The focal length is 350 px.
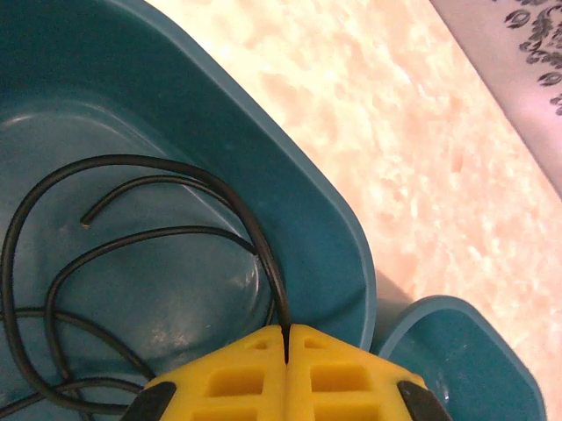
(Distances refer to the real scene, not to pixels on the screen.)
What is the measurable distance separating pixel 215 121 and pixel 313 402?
0.088 m

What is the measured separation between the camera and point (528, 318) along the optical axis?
323 mm

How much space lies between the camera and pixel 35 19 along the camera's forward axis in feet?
0.289

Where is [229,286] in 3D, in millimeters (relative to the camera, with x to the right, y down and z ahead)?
(-25, 35, 165)

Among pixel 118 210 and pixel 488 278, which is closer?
pixel 118 210

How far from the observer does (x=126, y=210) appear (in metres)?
0.143

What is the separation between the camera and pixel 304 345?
3.14 inches

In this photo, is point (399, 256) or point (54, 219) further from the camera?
point (399, 256)

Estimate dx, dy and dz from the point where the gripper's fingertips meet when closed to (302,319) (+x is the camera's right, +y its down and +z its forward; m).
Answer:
(0.009, 0.011, 0.059)

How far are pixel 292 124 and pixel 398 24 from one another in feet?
0.396

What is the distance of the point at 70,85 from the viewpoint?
12.0 centimetres

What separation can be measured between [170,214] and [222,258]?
0.032m

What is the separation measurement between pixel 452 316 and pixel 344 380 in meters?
0.119

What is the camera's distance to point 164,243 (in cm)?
15.1

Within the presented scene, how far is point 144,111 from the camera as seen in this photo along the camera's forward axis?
5.07 inches

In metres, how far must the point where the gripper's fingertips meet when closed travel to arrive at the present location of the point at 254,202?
0.069

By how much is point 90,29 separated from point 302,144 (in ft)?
0.395

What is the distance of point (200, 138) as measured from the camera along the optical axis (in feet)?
0.418

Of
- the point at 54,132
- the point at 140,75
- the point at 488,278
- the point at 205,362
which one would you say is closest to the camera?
the point at 205,362

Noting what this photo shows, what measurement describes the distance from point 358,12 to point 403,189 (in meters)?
0.118

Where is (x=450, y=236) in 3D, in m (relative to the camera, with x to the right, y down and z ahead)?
(0.130, 0.017, 0.264)

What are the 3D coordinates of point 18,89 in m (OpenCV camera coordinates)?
(-0.086, -0.041, 0.112)

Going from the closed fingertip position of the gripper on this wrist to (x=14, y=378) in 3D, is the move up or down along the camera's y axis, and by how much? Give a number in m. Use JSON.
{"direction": "down", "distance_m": 0.024}

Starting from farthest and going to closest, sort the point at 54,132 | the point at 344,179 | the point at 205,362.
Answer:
1. the point at 344,179
2. the point at 54,132
3. the point at 205,362

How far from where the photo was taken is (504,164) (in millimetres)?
307

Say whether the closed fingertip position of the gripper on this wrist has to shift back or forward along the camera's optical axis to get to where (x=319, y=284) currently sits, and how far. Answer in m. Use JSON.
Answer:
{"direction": "forward", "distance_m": 0.053}

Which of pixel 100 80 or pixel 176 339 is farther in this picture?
pixel 176 339
